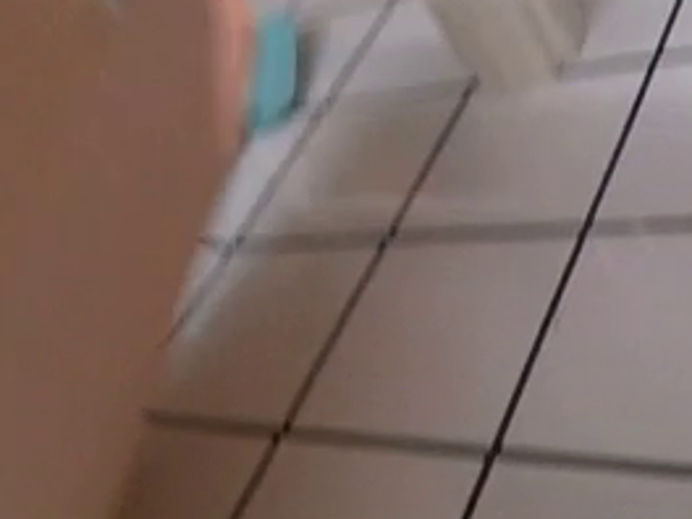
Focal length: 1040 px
Range to the surface at (488, 302)? Tell me briefly.
Answer:
About 39.3 cm from the camera.
What depth would a depth sensor at the camera report for the surface at (640, 496)? Tell me briefly.
Answer:
About 29.7 cm.
From where this photo was taken, how far away is the surface at (79, 3)? Tell me briefly.
Answer:
Depth: 21.6 cm.
does the surface at (436, 19) exceed 29 cm in distance from the camera
True or false?
Answer:
true
